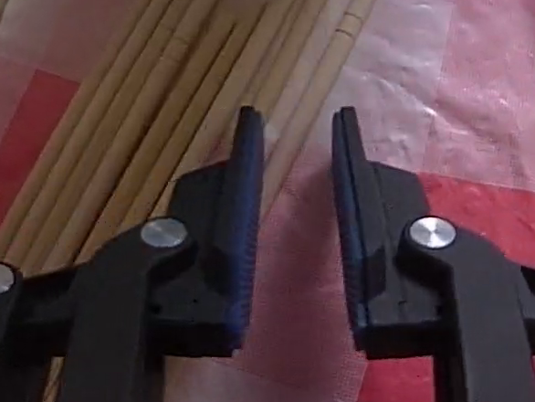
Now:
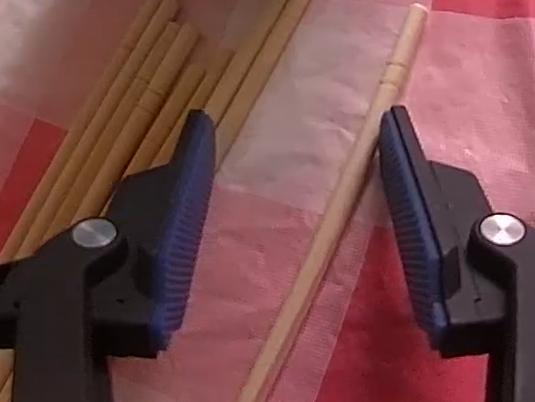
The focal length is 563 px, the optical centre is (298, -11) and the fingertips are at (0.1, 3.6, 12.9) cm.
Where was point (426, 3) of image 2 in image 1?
out of view
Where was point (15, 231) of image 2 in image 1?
[22, 195]
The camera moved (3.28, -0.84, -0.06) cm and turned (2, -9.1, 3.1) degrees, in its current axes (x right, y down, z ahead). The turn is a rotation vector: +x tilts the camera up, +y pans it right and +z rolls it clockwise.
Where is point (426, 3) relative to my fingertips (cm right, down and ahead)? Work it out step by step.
In image 1: out of view, so can't triangulate
Estimated depth ≈ 14.4 cm
Right of the camera = (x - centre x) · depth / focal length = (426 - 298) · 14.4 / 563 = 3.3 cm
Down from the camera = (y - centre y) · depth / focal length = (3 - (-11)) · 14.4 / 563 = 0.4 cm
Offset = (right, down, depth) - fingertips = (3.3, 0.4, 14.4) - (0.1, 3.6, 12.9) = (3.2, -3.2, 1.5) cm
Would the fingertips close on that exact spot? no
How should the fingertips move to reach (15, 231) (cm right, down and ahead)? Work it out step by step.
In image 1: (22, 195)
Lens distortion: too large to triangulate
Estimated depth ≈ 13.5 cm
Right of the camera ≈ -8.1 cm
Down from the camera ≈ 6.9 cm
Offset = (right, down, depth) - fingertips = (-8.1, 6.9, 13.5) - (0.1, 3.6, 12.9) = (-8.2, 3.3, 0.6) cm
Would the fingertips close on that exact spot? no
